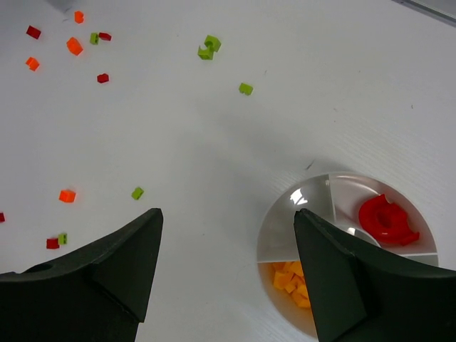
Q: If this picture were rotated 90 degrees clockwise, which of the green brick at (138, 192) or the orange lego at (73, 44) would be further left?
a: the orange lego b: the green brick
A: b
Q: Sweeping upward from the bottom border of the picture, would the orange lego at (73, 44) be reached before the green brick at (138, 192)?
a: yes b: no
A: b
